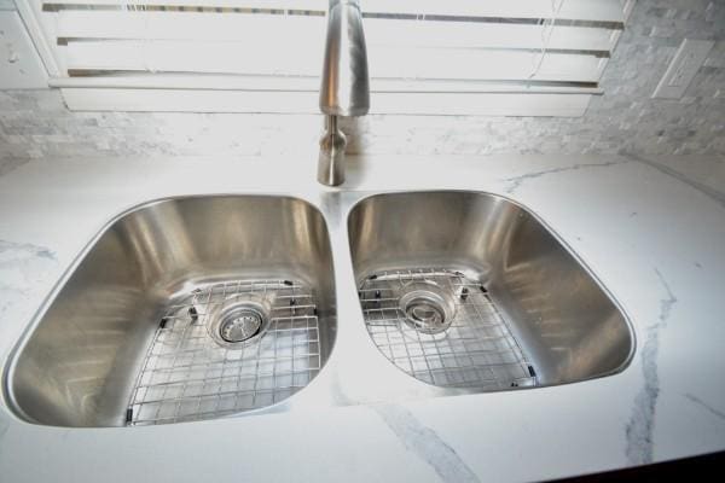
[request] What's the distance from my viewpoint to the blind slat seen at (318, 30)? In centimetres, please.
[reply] 57.3 centimetres.
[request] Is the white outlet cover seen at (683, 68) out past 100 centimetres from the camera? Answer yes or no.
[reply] No.
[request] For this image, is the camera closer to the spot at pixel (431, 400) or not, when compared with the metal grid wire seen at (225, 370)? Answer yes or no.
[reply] Yes.
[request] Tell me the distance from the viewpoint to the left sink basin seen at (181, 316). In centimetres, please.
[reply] 58.6 centimetres.
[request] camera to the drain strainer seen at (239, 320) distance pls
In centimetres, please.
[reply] 60.3 centimetres.
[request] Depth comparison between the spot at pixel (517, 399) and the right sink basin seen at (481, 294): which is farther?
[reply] The right sink basin seen at (481, 294).
